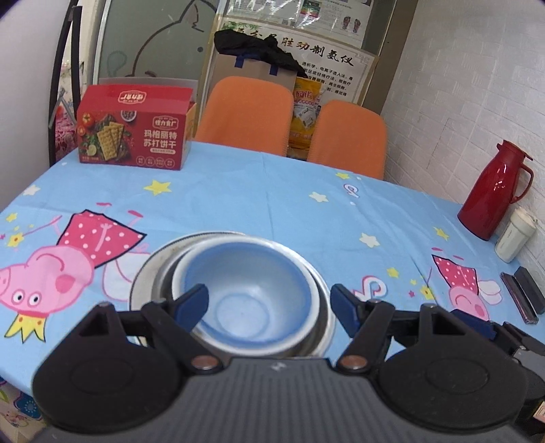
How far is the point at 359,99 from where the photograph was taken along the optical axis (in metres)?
1.355

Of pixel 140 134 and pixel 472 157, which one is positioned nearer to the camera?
pixel 140 134

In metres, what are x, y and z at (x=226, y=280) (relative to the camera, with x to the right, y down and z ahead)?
(-0.050, 0.049, 0.224)

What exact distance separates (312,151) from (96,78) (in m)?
1.479

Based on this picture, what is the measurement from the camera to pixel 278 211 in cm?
40.7

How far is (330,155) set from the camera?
1.037 m

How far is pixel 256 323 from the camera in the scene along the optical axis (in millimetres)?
206

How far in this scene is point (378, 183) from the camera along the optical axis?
0.635 m

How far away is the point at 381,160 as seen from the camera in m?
1.076

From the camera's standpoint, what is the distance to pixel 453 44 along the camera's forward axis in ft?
2.367

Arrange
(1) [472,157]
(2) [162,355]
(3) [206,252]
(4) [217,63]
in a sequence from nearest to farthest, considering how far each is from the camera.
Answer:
(2) [162,355], (3) [206,252], (1) [472,157], (4) [217,63]

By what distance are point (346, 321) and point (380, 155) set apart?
43.71 inches

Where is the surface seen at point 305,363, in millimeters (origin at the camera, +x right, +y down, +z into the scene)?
(6, 36, 60)

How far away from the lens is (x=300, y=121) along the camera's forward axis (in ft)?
4.202

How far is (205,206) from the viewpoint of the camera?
1.211 ft

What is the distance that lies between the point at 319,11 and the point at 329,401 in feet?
5.146

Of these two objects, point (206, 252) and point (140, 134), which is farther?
point (140, 134)

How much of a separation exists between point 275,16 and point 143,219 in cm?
134.8

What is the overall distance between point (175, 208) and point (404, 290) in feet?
1.152

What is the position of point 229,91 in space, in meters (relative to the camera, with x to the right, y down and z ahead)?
(-0.205, -0.528, 0.884)

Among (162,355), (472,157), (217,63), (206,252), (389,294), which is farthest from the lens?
(217,63)

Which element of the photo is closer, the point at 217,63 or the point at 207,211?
the point at 207,211

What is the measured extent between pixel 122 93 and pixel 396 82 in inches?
56.36
